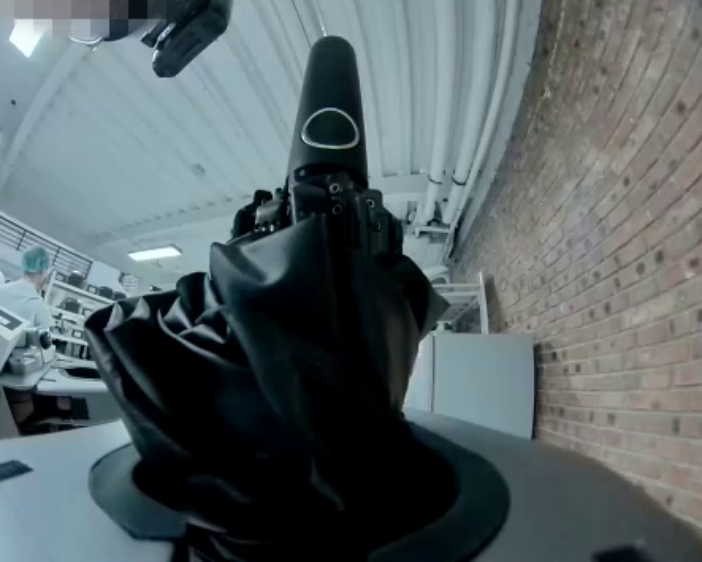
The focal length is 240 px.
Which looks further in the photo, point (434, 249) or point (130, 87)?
point (434, 249)

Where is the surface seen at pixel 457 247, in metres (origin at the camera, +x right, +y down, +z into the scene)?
(1.123, -0.346, 2.515)

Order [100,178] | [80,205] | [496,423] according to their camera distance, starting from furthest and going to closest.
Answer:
[80,205], [100,178], [496,423]

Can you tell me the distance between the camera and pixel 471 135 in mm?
1201

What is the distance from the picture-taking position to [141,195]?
1966 mm

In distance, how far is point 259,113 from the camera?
143.7 cm

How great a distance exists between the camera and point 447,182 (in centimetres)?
180.3

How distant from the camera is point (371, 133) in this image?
5.446 feet

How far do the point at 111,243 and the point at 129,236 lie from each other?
0.531 metres

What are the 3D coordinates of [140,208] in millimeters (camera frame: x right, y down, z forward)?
(-2528, -946, 2144)

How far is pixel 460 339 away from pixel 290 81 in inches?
69.50

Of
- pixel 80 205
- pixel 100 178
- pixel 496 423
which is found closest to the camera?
pixel 496 423

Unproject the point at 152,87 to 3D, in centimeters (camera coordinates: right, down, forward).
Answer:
(-129.2, -141.5, 103.4)

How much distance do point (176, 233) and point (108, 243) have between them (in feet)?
4.734

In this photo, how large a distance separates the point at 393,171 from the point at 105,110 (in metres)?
2.491

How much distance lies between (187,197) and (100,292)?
2874 mm

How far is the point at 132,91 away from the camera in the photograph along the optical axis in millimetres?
987

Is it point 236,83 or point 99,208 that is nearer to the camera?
point 236,83

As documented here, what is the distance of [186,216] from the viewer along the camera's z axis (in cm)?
230.3

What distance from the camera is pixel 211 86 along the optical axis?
1.170 metres

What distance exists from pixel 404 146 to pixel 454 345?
4.899 ft

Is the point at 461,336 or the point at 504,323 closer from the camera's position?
the point at 461,336

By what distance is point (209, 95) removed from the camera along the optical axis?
1233mm
